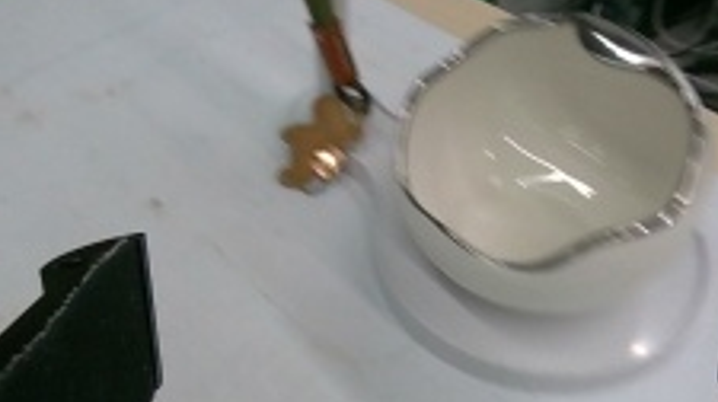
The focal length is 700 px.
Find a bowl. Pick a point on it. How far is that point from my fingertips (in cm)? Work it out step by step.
Where the fingertips would meet: at (420, 282), depth ~ 11.2 cm
Bowl: at (553, 154), depth ~ 33.1 cm
Ahead = object depth - fingertip depth = 33.1 - 11.2 = 21.9 cm
Right of the fingertips ~ 8.1 cm
Down from the fingertips ~ -4.8 cm
Straight-line distance = sqrt(ahead**2 + right**2 + down**2) = sqrt(21.9**2 + 8.1**2 + (-4.8)**2) = 23.8 cm
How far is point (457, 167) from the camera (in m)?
0.32
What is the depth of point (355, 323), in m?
0.33
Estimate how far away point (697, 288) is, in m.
0.33
